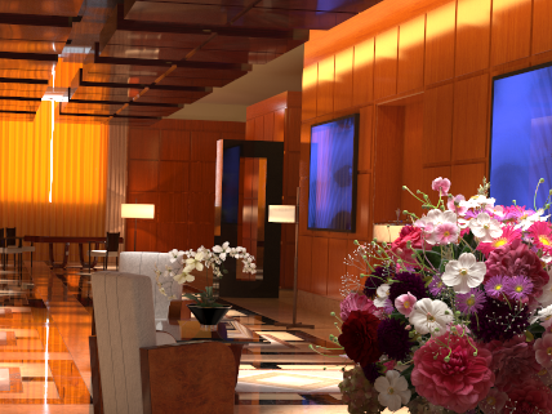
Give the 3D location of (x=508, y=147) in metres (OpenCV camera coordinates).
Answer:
(1.95, -0.50, 9.89)

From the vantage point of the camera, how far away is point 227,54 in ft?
46.6

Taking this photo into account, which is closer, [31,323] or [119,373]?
[119,373]

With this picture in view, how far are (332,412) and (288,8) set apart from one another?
15.2ft

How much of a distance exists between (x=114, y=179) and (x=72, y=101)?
8.24 m

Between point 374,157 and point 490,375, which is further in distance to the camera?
point 374,157

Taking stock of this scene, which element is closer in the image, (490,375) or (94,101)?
(490,375)

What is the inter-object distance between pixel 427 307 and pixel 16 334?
9959 millimetres

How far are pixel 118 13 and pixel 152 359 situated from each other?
278 inches

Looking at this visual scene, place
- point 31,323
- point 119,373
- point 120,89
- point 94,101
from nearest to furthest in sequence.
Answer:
1. point 119,373
2. point 31,323
3. point 120,89
4. point 94,101

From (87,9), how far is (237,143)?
333 cm

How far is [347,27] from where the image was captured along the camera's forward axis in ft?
48.3

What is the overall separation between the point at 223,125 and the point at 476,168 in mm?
19537

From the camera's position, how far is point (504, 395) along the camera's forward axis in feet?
7.35

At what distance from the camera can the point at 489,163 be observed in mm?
10232

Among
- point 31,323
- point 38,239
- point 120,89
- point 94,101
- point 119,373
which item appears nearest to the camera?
point 119,373

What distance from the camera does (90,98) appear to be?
20.0 m

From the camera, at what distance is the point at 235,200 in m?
18.1

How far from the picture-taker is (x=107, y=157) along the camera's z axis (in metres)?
28.9

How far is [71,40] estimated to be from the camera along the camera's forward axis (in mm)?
19164

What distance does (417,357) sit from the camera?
2.21 meters

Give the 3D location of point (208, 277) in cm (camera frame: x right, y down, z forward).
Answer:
(-140, 146, 2344)

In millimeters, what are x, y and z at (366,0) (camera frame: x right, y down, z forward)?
(812, -1862, 10540)
